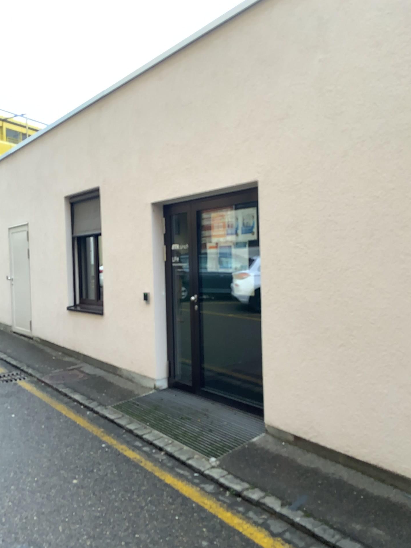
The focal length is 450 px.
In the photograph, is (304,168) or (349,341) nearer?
(349,341)

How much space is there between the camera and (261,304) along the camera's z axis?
390 cm

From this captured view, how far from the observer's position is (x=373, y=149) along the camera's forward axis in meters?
3.05

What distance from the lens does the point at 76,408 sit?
4795mm

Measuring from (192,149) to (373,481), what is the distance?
3285 mm

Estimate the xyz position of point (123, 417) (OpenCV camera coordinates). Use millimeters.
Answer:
(-814, 1421, 4515)

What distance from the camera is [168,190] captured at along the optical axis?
4.88 m

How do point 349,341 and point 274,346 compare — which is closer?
point 349,341

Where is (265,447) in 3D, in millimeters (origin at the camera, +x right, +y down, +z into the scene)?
(492, 1410, 3704)

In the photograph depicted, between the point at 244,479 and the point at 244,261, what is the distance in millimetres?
1925

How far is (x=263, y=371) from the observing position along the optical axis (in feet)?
12.9

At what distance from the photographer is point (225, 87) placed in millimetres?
4140

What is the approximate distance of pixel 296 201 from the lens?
358 cm

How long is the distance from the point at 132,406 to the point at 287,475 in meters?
2.08

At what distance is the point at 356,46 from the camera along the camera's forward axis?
3109 mm

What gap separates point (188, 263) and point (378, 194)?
2.38 metres

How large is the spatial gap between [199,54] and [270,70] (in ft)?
3.31

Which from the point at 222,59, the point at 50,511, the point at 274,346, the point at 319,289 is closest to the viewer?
the point at 50,511

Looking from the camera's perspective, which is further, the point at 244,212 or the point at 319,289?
the point at 244,212

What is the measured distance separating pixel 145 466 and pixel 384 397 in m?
1.85

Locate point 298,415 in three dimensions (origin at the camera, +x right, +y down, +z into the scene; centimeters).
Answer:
(74, 113, 364)

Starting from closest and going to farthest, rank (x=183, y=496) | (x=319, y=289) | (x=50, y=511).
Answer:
(x=50, y=511)
(x=183, y=496)
(x=319, y=289)

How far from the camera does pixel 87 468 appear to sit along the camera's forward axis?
11.4 ft
